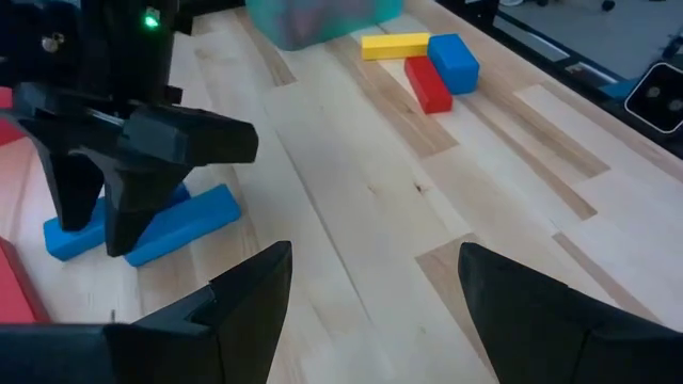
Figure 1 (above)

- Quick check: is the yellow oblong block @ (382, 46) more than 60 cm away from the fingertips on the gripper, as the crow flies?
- No
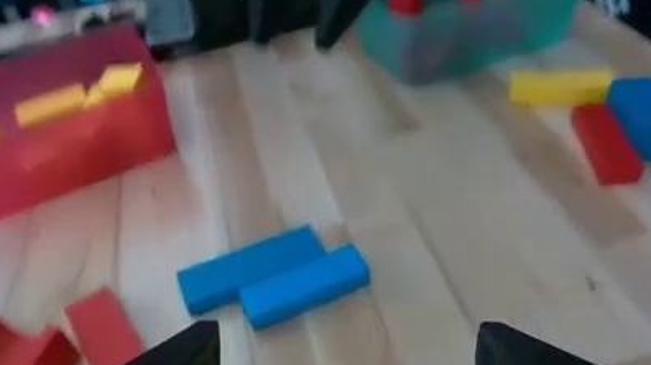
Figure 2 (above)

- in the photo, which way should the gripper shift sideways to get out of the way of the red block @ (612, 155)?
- Left
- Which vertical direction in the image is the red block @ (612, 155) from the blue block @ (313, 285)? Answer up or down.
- Up
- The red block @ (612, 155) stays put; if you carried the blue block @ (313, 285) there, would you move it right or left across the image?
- Right
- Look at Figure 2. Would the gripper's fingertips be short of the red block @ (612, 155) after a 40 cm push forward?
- No
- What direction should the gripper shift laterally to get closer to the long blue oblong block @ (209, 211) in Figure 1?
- Left
